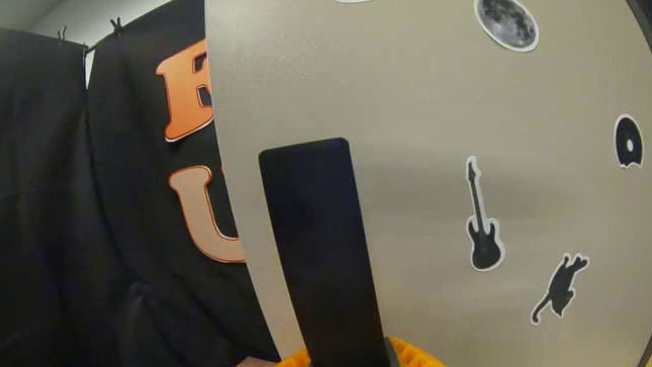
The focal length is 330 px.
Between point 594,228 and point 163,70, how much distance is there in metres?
1.052

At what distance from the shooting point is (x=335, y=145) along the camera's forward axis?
4.90 inches

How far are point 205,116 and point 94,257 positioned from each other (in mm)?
667

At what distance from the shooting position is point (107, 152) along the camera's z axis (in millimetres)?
936

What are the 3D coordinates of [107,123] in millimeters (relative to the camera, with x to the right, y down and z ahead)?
(-749, -245, 938)

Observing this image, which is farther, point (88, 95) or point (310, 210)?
point (88, 95)

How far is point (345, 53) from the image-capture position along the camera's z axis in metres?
0.165

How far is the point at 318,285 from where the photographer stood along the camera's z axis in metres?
0.122

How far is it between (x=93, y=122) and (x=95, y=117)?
0.022m

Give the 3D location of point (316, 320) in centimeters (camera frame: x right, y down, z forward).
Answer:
(-0.5, 6.3, 12.2)

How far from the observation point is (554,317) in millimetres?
165

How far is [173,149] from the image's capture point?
2.842 feet

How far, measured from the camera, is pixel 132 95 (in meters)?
0.910

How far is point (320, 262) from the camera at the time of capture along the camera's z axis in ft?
0.399

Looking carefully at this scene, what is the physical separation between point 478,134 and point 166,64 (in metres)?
0.971

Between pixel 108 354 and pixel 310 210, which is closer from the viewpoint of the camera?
pixel 310 210

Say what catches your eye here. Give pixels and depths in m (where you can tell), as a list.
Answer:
- shoe cabinet door (430,112)
- long black handle (323,274): 0.122 m
